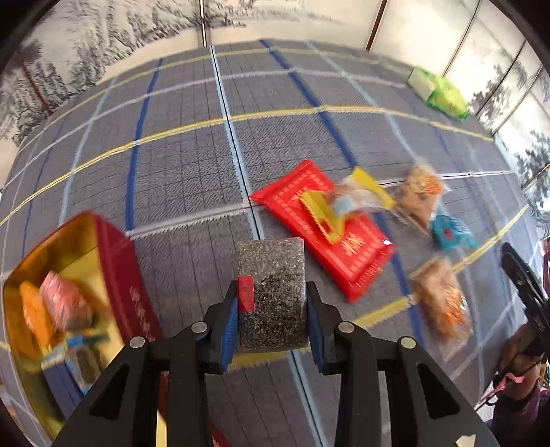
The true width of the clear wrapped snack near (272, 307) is 3.3 centimetres.
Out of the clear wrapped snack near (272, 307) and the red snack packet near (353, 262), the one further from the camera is the red snack packet.
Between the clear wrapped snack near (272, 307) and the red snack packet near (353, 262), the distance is 7.1 centimetres.
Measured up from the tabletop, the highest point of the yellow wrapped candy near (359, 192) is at 3.7 centimetres.
